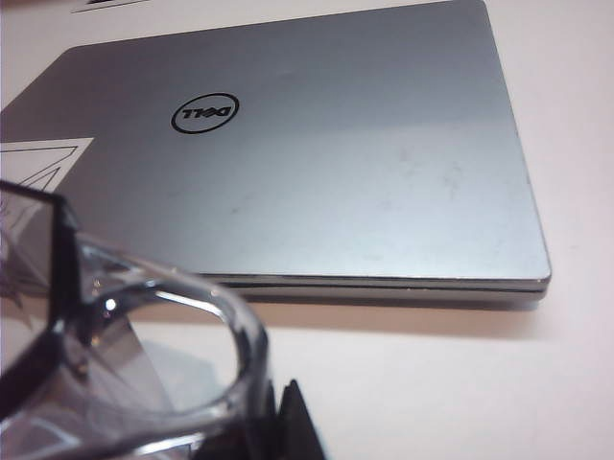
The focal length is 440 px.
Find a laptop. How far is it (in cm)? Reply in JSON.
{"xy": [333, 155], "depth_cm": 20.6}
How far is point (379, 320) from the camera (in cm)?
16.7
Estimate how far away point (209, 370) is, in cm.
16.8
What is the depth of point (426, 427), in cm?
13.9
